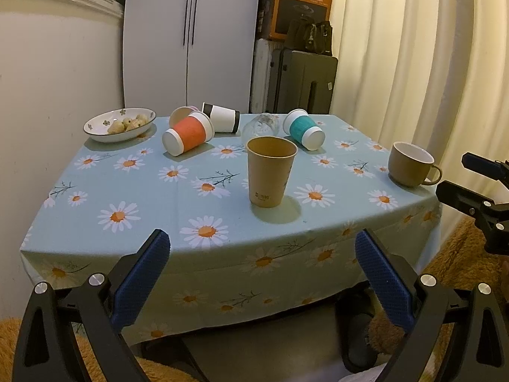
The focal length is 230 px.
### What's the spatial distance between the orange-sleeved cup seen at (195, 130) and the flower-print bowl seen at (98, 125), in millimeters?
A straight line from the orange-sleeved cup seen at (195, 130) to the flower-print bowl seen at (98, 125) would be 328mm long.

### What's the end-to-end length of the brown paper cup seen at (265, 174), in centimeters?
At full length, the brown paper cup seen at (265, 174) measures close to 10.3cm.

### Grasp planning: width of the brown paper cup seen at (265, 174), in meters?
Measured across, the brown paper cup seen at (265, 174) comes to 0.056m.

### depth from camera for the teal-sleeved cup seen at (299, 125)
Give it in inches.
From the lens, the teal-sleeved cup seen at (299, 125) is about 20.4in away.

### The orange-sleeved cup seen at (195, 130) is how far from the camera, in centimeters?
The depth of the orange-sleeved cup seen at (195, 130) is 44.1cm.

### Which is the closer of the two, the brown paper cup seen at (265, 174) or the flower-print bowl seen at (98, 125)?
For the brown paper cup seen at (265, 174) versus the flower-print bowl seen at (98, 125), closer to the camera is the brown paper cup.

